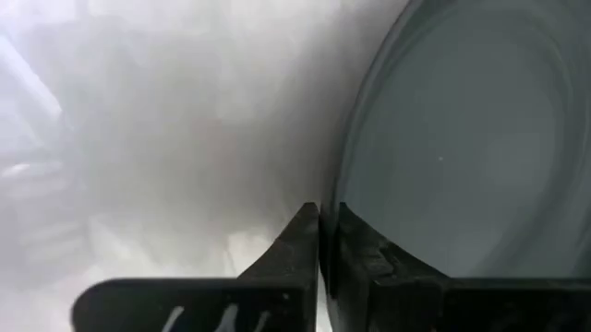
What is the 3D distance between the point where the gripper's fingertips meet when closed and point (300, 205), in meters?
0.011

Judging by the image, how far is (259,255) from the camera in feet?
0.366

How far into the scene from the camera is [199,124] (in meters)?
0.092

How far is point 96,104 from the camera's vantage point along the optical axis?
8.0cm

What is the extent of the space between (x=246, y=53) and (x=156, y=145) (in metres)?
0.039

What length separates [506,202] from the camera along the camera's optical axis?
15.1 cm

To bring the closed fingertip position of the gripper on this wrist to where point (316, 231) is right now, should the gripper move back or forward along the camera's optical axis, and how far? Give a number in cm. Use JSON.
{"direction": "back", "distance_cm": 2.7}

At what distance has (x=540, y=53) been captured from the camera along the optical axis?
5.25 inches

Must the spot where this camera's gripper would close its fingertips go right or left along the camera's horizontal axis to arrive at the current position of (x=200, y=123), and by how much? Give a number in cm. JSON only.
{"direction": "left", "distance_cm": 4.0}

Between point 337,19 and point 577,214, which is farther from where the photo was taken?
point 577,214

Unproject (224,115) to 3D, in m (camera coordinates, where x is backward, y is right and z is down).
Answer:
(-0.094, -0.023, -0.017)

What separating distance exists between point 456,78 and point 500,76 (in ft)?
0.079

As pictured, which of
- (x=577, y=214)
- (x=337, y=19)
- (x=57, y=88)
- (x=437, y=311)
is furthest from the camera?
(x=577, y=214)

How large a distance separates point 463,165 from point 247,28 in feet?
0.357

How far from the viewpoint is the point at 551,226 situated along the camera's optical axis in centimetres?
16.6

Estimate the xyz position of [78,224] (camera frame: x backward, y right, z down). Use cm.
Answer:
(-8.5, -6.3, 1.6)

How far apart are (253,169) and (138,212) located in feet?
0.125

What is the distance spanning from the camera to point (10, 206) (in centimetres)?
7.8

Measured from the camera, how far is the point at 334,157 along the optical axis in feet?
0.374

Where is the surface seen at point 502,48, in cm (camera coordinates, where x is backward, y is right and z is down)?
(-12.5, 8.7, -5.1)

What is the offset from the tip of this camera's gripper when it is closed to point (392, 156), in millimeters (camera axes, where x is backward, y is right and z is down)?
(-11, 28, -24)

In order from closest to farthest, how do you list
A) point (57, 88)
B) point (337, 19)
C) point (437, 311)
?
point (437, 311), point (57, 88), point (337, 19)

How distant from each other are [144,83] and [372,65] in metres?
0.076

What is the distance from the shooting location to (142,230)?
0.093 m

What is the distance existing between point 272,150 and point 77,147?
56mm

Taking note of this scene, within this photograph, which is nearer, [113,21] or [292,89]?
[113,21]

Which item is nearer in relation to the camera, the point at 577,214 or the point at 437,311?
the point at 437,311
